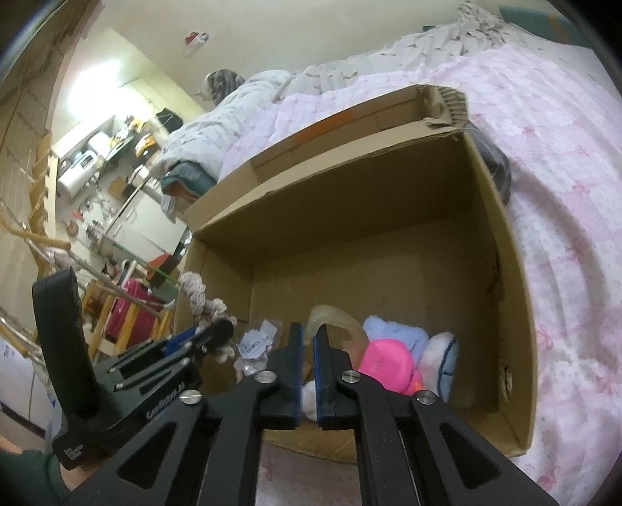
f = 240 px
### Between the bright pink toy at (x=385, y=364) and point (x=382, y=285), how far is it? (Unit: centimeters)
Approximately 9.9 cm.

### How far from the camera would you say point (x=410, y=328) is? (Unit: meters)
Approximately 0.161 m.

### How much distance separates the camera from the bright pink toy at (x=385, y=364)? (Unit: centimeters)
Approximately 13.3 cm.

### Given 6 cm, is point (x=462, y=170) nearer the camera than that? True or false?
False.

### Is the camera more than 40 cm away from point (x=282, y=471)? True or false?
False.

